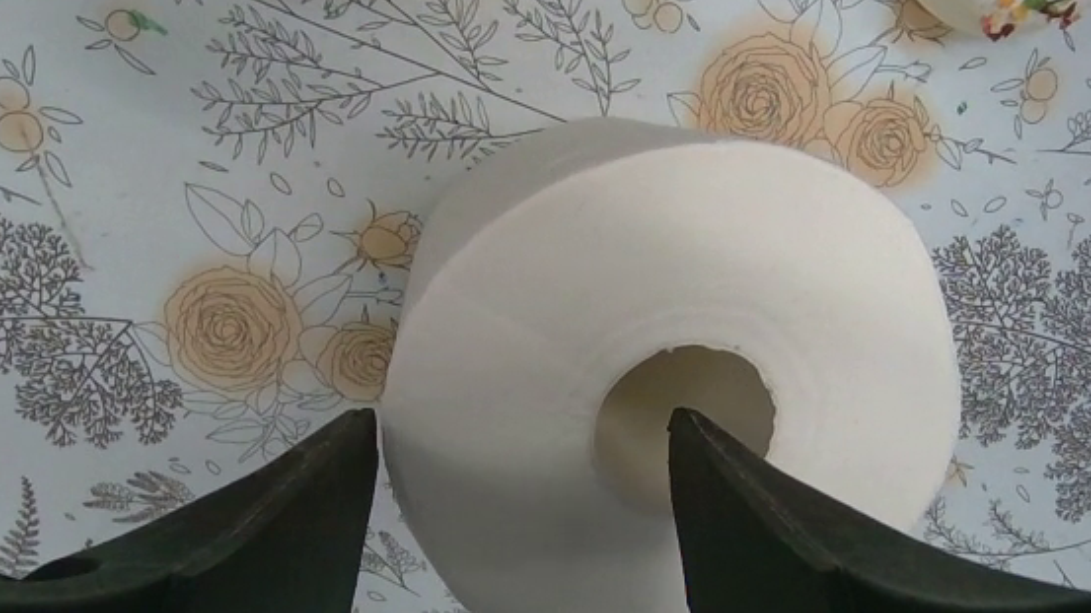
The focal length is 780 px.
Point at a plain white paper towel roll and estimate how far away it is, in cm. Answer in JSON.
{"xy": [602, 247], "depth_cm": 13.3}
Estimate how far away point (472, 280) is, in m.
0.133
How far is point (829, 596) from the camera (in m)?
0.071
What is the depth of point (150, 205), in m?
0.220
